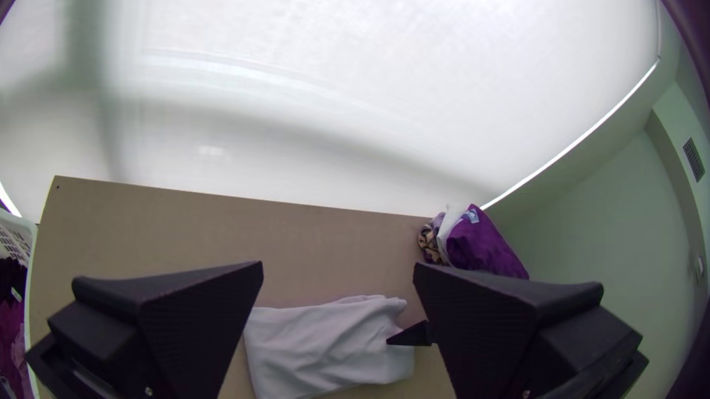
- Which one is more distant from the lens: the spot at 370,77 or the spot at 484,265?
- the spot at 484,265
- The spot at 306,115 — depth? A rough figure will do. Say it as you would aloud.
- forty-five centimetres
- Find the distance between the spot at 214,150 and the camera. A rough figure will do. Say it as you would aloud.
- forty-six centimetres
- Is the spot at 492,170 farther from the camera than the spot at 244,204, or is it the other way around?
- the spot at 492,170
